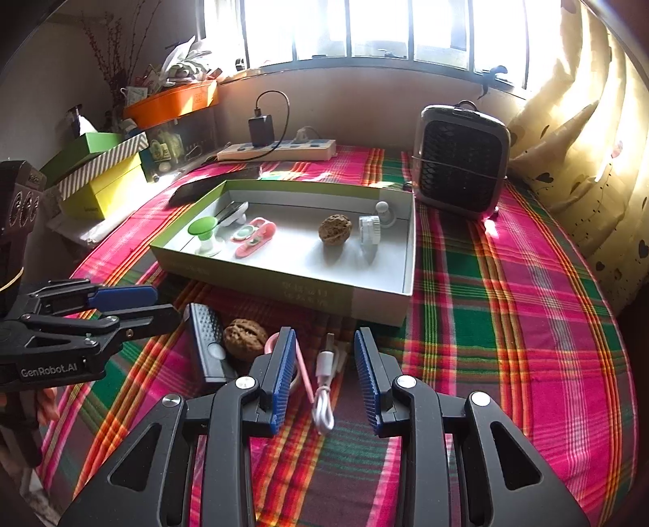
Please tell me the depth of point (457, 323) as seen from the camera. No need to be exact.
Answer:
169 millimeters
At what distance from the camera does point (301, 417) appear? No need to be exact.
Answer:
129 millimeters
Find the depth of point (203, 366). No need to be exact.
Answer:
126 millimeters
camera distance: point (386, 176) less than point (453, 198)? Reply YES or NO.
Answer:
NO
what is distance between point (453, 198) and point (386, 176)
No need to be exact.
Answer:
143 millimeters
Work out how far point (298, 107) is from the camera's viewpoint. No need to be exact.
Answer:
520 millimeters
